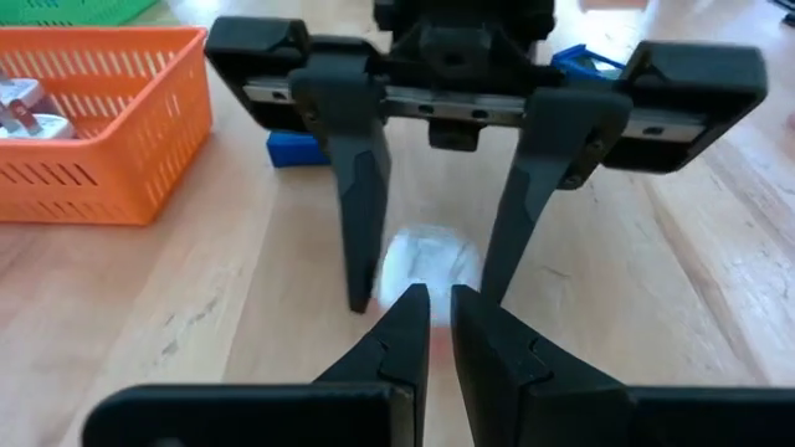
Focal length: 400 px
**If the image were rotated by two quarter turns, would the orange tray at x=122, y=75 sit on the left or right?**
right

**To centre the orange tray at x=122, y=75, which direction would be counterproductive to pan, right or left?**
right

